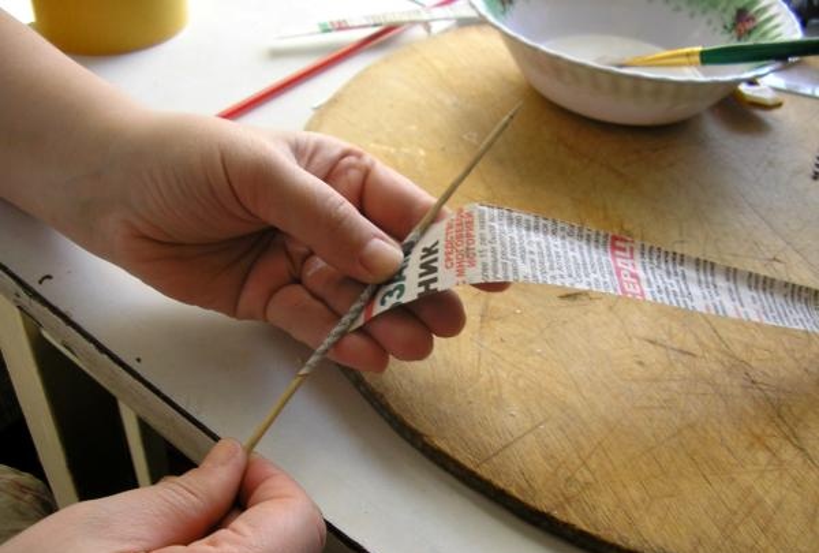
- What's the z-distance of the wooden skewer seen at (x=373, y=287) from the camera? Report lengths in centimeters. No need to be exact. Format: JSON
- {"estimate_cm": 43}
